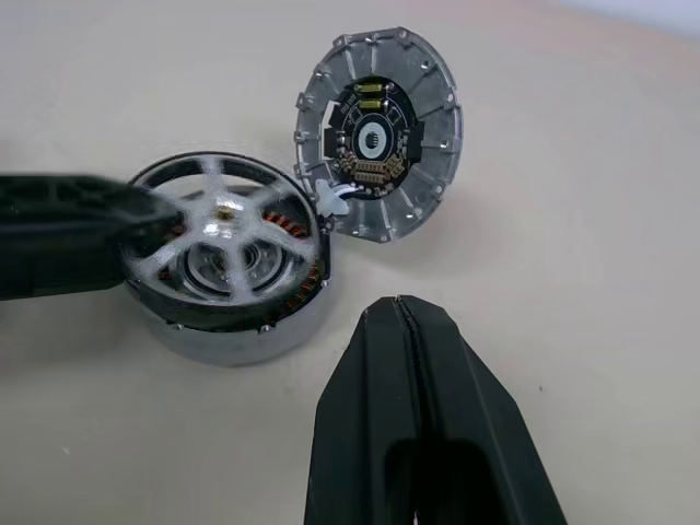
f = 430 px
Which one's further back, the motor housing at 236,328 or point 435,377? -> The motor housing at 236,328
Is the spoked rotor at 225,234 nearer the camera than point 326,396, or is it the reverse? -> Point 326,396
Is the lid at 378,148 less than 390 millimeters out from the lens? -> Yes
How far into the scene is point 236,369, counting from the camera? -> Approx. 189 millimeters
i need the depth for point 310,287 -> Approx. 185 millimeters
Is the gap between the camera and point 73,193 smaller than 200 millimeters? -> Yes
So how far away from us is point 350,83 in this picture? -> Approx. 194 millimeters
